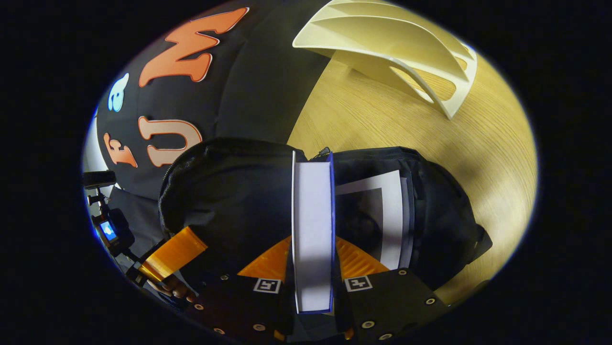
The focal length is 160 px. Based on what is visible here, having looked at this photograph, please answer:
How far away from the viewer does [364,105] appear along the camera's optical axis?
27.3cm

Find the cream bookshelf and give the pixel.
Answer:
(397, 52)

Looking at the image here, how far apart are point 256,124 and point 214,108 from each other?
0.591 ft

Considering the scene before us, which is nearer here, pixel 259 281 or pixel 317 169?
pixel 259 281

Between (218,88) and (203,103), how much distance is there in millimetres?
79

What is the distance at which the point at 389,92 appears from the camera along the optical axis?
0.210m

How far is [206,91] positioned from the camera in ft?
1.116

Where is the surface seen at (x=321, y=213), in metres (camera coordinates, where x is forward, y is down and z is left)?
(0.124, 0.035, -0.012)

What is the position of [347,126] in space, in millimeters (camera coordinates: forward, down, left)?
(327, -131, -92)

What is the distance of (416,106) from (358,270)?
0.251 m

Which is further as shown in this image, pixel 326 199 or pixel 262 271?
pixel 326 199

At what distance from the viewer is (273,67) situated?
35.5 centimetres

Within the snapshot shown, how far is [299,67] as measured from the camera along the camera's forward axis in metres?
0.376

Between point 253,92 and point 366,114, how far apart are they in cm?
37.3

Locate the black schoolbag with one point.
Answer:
(229, 191)

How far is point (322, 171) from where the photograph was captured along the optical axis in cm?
13.6

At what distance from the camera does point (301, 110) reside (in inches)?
21.40

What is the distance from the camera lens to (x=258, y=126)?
0.544 meters

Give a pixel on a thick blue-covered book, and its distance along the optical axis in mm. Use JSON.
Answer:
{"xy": [313, 225], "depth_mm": 120}

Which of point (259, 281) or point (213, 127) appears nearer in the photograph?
point (259, 281)
